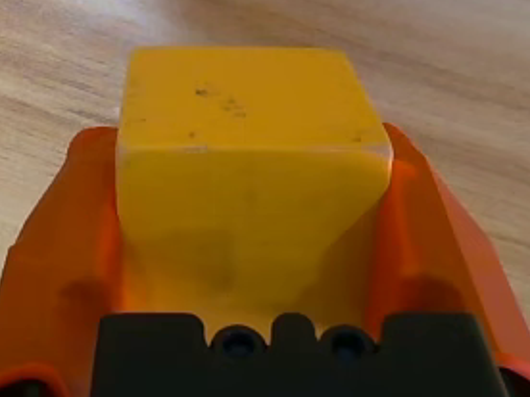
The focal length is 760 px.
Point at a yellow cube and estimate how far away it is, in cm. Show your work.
Pixel: (246, 139)
Edge pixels: (116, 191), (385, 191)
Size in the image = 385 − 116 = 269 px
True size ≈ 4.2 cm
Distance = focal length × true size ÷ size in the image = 760 × 4.2 ÷ 269 = 11.9 cm
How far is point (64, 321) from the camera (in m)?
0.10
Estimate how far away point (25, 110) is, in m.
0.20
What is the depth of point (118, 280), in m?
0.12
